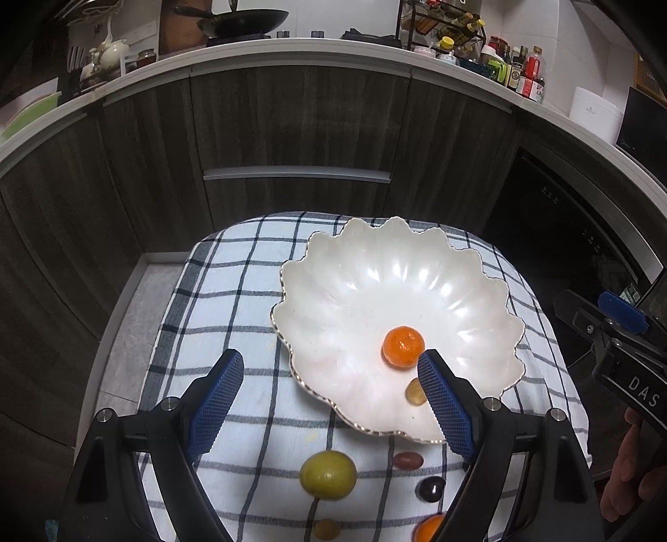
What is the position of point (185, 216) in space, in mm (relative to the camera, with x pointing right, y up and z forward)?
(-512, 242, 783)

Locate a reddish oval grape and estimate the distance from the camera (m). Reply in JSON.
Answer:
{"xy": [409, 460], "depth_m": 0.189}

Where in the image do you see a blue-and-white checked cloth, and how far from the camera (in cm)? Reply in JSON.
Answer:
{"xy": [233, 292], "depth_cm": 31.6}

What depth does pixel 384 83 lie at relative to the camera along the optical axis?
1.645 ft

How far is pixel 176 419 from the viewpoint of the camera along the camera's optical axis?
61mm

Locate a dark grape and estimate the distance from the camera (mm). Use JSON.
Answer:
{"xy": [431, 488], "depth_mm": 164}

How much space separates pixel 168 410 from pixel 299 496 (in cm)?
18.8

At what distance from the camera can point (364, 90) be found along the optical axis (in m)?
0.520

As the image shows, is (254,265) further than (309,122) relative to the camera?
No

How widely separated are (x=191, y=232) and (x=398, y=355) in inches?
34.41

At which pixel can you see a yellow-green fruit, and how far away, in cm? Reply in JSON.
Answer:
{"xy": [328, 474], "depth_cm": 15.8}

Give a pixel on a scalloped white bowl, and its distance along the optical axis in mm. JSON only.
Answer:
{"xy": [375, 267], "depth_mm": 346}

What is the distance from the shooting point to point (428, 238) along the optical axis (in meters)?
0.338

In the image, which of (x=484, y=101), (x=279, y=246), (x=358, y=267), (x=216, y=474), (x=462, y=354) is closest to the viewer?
(x=216, y=474)

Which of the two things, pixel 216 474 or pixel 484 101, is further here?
pixel 484 101

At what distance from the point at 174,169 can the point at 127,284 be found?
19.78 inches

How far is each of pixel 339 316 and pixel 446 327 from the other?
0.140m

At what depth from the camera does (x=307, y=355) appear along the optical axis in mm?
240

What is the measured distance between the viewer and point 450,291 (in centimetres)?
32.5

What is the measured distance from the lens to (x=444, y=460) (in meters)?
0.198

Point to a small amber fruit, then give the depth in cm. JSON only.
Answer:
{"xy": [414, 392], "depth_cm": 22.6}

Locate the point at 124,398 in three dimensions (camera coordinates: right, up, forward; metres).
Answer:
(-0.683, -0.379, 0.582)

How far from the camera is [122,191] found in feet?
2.147
